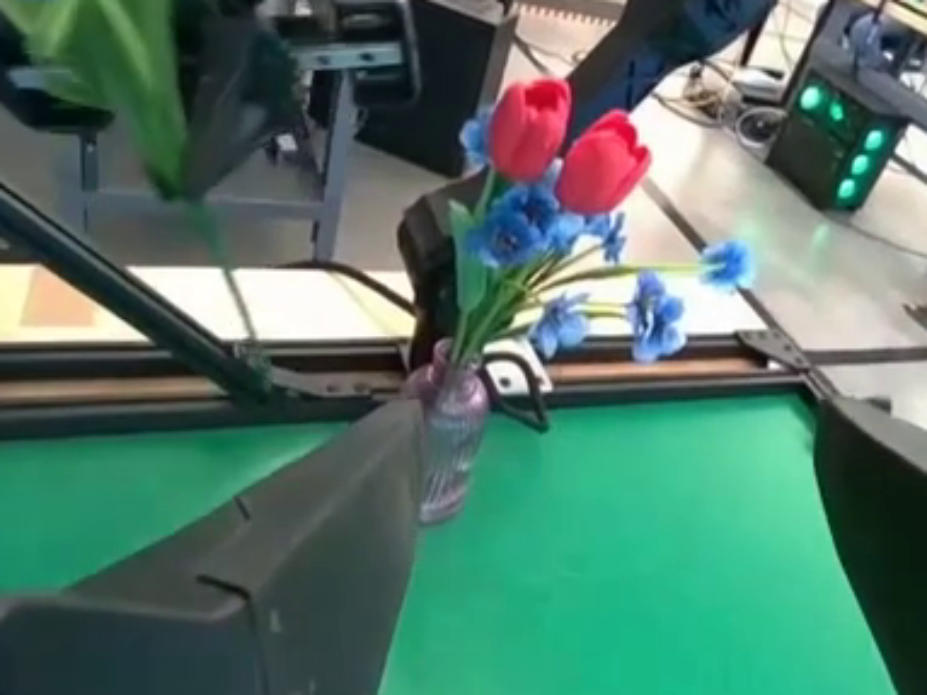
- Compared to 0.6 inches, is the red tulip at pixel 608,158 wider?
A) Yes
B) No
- A
